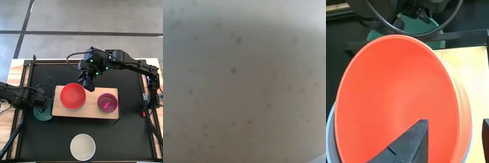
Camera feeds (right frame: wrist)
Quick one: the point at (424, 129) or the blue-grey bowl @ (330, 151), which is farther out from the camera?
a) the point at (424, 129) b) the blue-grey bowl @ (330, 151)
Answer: b
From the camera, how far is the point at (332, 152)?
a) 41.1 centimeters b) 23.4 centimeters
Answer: b
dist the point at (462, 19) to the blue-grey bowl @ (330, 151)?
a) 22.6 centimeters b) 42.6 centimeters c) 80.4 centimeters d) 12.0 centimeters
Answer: b
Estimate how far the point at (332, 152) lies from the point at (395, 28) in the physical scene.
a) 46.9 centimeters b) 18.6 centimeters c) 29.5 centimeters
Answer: b
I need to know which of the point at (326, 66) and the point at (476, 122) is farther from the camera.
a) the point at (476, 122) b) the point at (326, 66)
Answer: b
